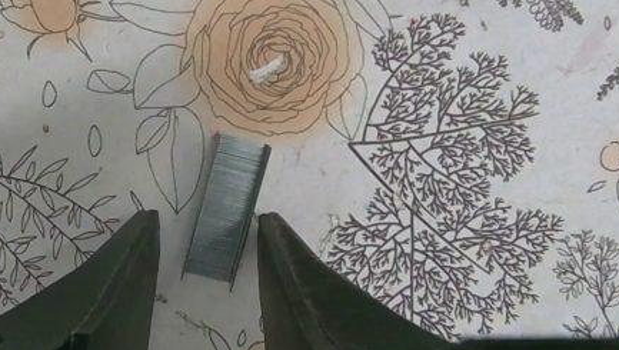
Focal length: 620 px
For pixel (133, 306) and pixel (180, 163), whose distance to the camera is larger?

pixel (180, 163)

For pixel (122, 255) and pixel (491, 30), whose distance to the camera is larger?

pixel (491, 30)

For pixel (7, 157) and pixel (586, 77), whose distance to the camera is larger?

pixel (586, 77)

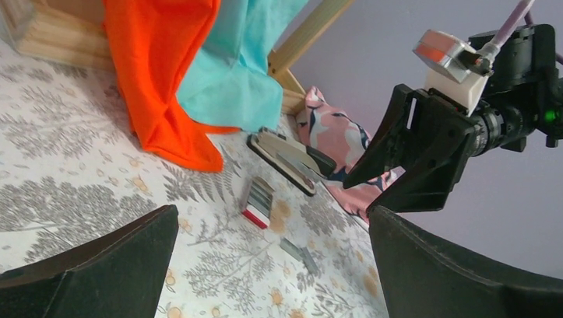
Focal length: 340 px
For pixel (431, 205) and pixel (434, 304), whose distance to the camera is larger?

pixel (431, 205)

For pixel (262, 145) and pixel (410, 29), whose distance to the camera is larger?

pixel (410, 29)

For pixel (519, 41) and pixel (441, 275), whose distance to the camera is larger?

pixel (519, 41)

